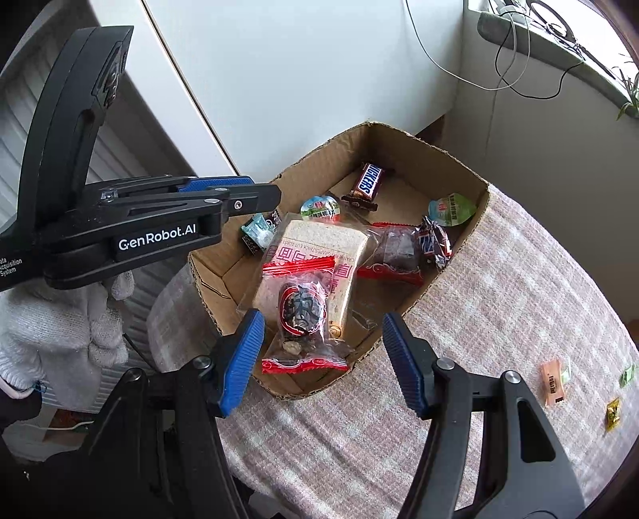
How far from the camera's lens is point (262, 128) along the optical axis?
0.261m

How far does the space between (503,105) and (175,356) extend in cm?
80.4

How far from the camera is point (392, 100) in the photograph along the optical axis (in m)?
0.374

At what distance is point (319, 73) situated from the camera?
0.253m

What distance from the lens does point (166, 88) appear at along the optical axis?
150mm

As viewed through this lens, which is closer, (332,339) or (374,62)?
(332,339)

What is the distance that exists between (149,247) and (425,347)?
11.0cm

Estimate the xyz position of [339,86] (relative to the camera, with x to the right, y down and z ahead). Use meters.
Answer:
(0.026, -0.233, 0.286)

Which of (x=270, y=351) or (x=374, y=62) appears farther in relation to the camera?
(x=374, y=62)

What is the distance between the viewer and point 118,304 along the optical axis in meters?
0.107

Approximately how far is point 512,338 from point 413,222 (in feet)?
0.540

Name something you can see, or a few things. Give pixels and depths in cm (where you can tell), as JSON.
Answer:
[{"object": "red-edged snack pack", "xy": [302, 319], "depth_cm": 15.1}, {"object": "cardboard box", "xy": [415, 150], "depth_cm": 24.0}, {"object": "bread packet", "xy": [320, 252]}, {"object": "desk", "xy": [499, 319], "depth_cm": 19.0}]

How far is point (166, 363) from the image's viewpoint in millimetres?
228

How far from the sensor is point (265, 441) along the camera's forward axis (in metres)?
0.174

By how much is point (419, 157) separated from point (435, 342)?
19.2 cm

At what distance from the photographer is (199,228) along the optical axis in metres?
0.095

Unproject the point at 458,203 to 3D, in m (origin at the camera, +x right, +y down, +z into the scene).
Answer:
(0.141, -0.051, 0.221)

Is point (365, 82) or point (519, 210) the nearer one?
point (519, 210)
